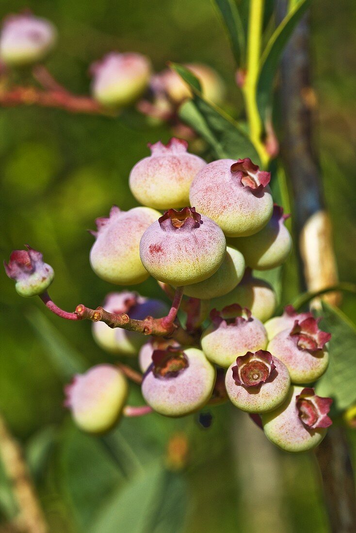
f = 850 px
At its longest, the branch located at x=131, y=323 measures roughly 0.9 inches.
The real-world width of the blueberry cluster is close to 1.6 inches.
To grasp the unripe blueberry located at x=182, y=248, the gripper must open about 0.5 inches.
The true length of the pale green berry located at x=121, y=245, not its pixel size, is 0.5 inches.
